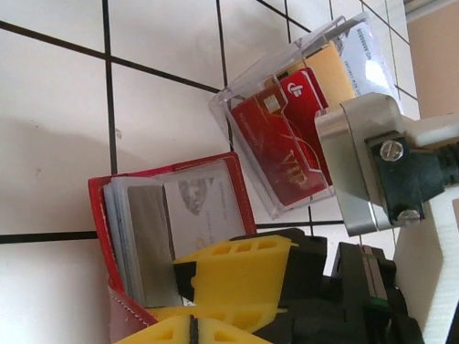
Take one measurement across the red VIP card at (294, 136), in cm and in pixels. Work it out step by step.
Physical span: about 8.4 cm
Opposite edges: (270, 88), (321, 190)
Span in pixels = sqrt((321 - 270)^2 + (190 - 88)^2) = 114 px
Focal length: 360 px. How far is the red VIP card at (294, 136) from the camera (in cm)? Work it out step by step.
Distance = focal length * physical span / span in pixels = 360 * 8.4 / 114 = 26.5 cm
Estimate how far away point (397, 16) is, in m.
0.592
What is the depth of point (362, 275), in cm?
13.7
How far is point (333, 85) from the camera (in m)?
0.263
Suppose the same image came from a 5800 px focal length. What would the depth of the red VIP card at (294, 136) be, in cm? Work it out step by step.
Distance = focal length * physical span / span in pixels = 5800 * 8.4 / 114 = 427.4 cm
